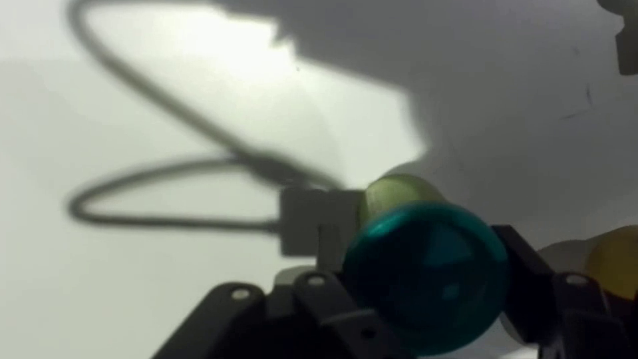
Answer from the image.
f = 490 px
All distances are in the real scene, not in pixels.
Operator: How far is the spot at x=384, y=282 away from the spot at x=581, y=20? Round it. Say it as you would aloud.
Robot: Twelve centimetres.
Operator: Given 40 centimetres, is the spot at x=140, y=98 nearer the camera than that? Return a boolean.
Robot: True
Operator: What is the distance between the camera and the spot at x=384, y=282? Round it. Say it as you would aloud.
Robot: Fifteen centimetres.
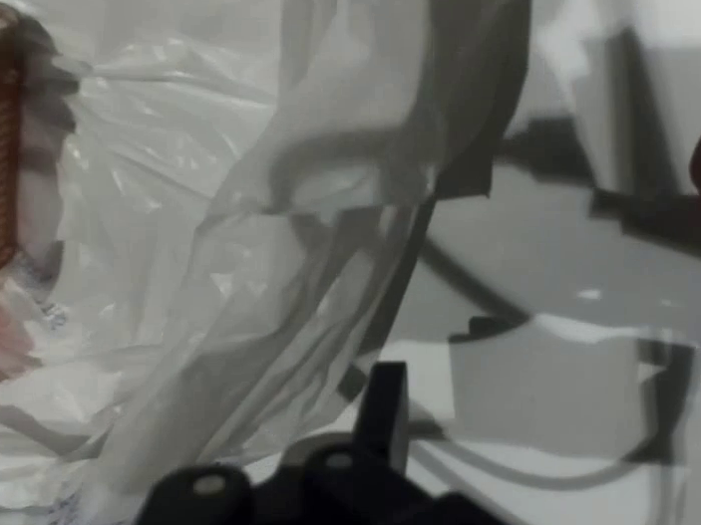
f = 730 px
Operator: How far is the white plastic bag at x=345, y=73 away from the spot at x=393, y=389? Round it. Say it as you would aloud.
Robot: Six centimetres.
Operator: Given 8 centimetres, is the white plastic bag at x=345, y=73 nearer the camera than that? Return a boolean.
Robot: False
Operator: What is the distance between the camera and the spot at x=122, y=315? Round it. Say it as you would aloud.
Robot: Twenty-three centimetres.
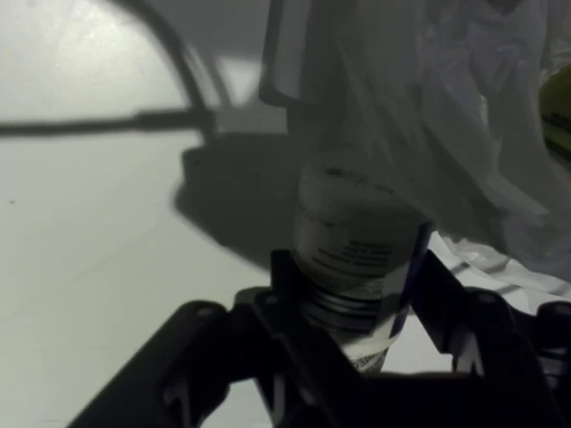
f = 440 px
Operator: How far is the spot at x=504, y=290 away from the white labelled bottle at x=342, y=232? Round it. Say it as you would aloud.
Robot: Fourteen centimetres.
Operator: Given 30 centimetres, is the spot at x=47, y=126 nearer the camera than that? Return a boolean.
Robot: True
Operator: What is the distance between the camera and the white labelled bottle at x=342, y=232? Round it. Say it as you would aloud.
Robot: Fourteen centimetres.
